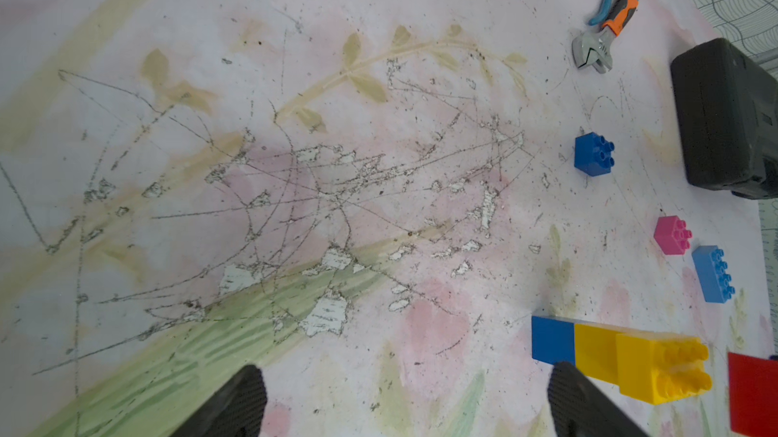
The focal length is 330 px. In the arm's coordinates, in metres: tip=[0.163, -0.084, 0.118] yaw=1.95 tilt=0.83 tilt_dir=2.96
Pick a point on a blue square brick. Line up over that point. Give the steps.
Blue square brick: at (554, 332)
Going straight down, the gripper lands at: (313, 329)
Gap right in the image ≈ 0.181 m
Gap up in the image ≈ -0.014 m
Image right, in the arm's axes = (cos(yaw), sin(yaw)) = (cos(1.95), sin(1.95)) = (-0.370, 0.929)
Image up, in the arm's axes = (-sin(yaw), cos(yaw)) = (-0.929, -0.370)
Move = gap right * image right + gap up * image up = 0.181 * (-0.370, 0.929) + (-0.014) * (-0.929, -0.370) = (-0.054, 0.173) m
Goal = tip + move = (0.163, -0.084) + (-0.054, 0.173) = (0.109, 0.089) m
Distance to move = sqrt((-0.054)^2 + 0.173^2) = 0.181 m
Lined up before moving (within 0.02 m)? 0.181 >= 0.02, so no
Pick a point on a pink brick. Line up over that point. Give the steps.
Pink brick: at (673, 235)
Going straight down, the gripper lands at: (313, 329)
Gap right in the image ≈ 0.406 m
Gap up in the image ≈ 0.068 m
Image right, in the arm's axes = (cos(yaw), sin(yaw)) = (cos(1.95), sin(1.95)) = (-0.370, 0.929)
Image up, in the arm's axes = (-sin(yaw), cos(yaw)) = (-0.929, -0.370)
Move = gap right * image right + gap up * image up = 0.406 * (-0.370, 0.929) + 0.068 * (-0.929, -0.370) = (-0.213, 0.352) m
Goal = tip + move = (0.163, -0.084) + (-0.213, 0.352) = (-0.050, 0.268) m
Distance to move = sqrt((-0.213)^2 + 0.352^2) = 0.411 m
Lined up before moving (within 0.02 m)? 0.411 >= 0.02, so no
